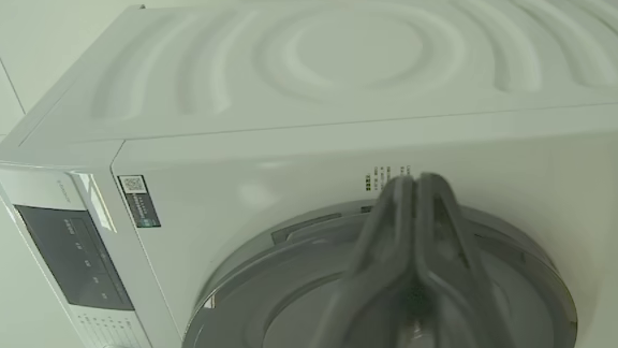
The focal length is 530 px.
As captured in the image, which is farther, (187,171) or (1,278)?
(1,278)

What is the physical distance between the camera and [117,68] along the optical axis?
66.9 cm

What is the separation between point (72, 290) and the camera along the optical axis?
0.64 metres

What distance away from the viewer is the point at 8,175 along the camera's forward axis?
55.0 centimetres

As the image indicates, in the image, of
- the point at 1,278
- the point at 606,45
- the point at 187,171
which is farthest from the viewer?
the point at 1,278

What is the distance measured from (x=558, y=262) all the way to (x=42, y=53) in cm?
107.4

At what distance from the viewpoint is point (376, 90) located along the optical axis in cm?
56.8

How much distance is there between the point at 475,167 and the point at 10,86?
1049mm

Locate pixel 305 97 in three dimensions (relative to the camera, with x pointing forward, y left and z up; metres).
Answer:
(0.569, 0.003, 0.080)

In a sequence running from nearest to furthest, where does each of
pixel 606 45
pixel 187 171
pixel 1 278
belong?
pixel 187 171 → pixel 606 45 → pixel 1 278

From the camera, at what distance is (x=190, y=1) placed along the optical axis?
3.596ft

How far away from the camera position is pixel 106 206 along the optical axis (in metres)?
0.56

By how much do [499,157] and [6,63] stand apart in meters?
1.08

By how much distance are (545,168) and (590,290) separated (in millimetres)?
216

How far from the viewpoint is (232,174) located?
53.2 cm

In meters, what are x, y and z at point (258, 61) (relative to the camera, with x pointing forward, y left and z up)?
(0.635, 0.057, 0.130)

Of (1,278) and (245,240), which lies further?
(1,278)

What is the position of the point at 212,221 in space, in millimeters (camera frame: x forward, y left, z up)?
(570, 92, -47)

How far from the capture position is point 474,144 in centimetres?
49.3

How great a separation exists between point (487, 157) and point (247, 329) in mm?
329

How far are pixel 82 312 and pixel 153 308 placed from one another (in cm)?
7.9

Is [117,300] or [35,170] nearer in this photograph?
[35,170]

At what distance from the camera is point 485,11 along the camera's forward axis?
28.58 inches
